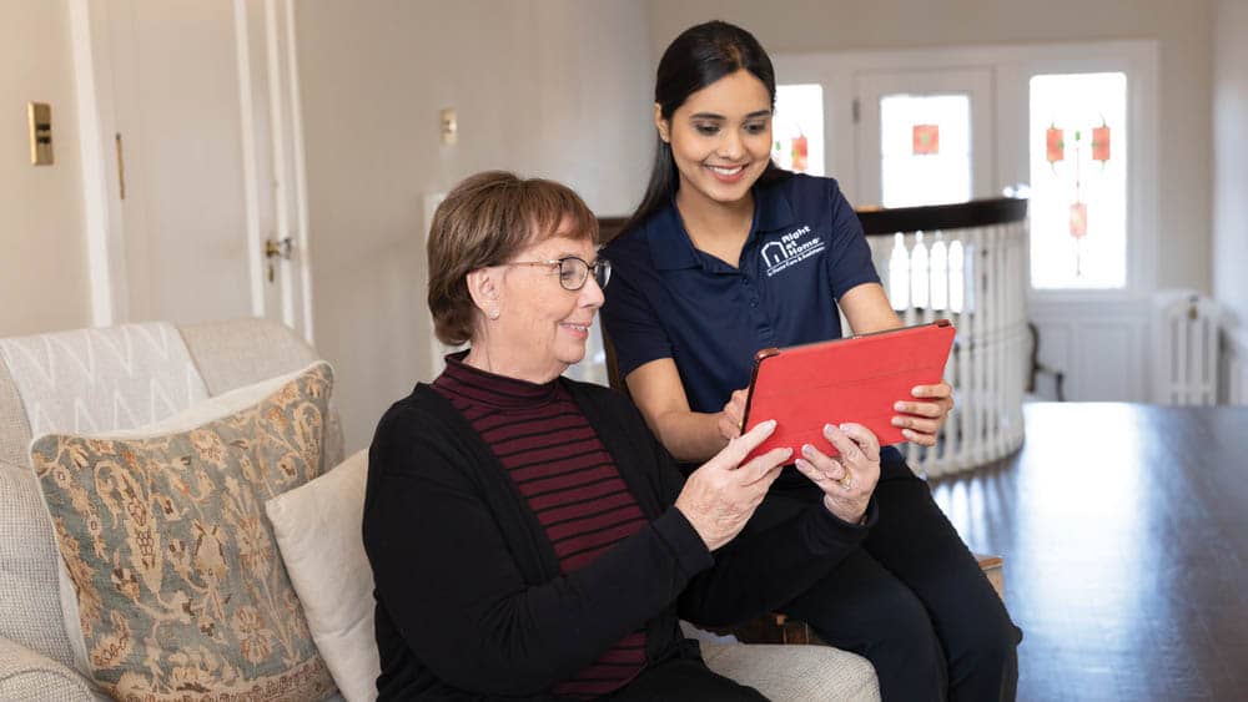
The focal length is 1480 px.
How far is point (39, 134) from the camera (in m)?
2.879
